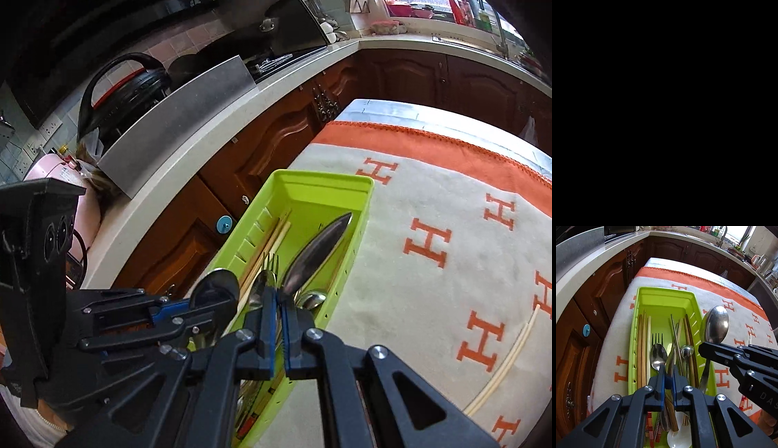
Q1. By how much does the camera's distance to the surface at x=121, y=147 exceed its distance to the steel spoon at pixel x=215, y=287, in centimeters? Just the number.
A1. 8.9

Q2. The surface at x=117, y=239 and the surface at x=192, y=209: which one is nearer to the camera?
A2. surface at x=117, y=239

Q3. Depth to the surface at x=351, y=70, please. Answer in centimeters. Just the number.
A3. 54.8

